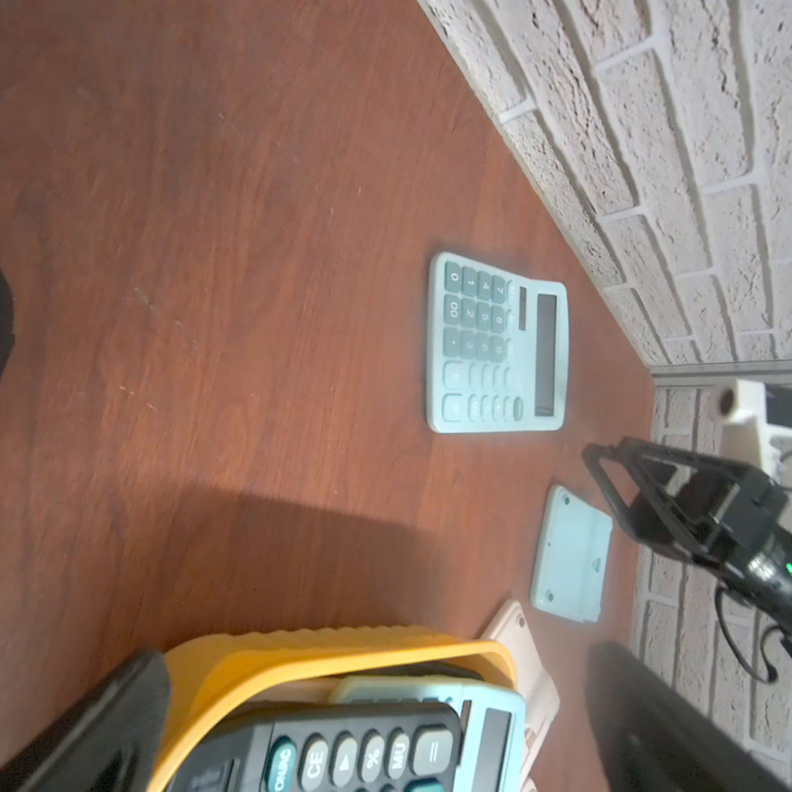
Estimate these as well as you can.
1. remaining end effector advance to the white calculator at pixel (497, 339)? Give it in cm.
about 27.5cm
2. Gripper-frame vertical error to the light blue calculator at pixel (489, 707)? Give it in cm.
down by 15.7cm
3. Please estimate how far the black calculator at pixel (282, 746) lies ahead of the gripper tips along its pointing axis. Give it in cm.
about 3.3cm
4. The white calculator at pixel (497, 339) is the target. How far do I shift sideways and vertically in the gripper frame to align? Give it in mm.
right by 93mm, down by 26mm
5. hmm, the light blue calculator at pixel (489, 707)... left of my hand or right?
right
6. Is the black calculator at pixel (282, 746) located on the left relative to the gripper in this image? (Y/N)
Y
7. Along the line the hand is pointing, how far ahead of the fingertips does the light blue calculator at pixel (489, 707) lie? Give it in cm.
about 8.4cm
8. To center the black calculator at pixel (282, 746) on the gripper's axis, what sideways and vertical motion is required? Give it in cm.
left by 3.7cm, down by 9.3cm
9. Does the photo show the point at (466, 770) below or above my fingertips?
below
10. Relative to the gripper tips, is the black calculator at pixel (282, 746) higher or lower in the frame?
lower
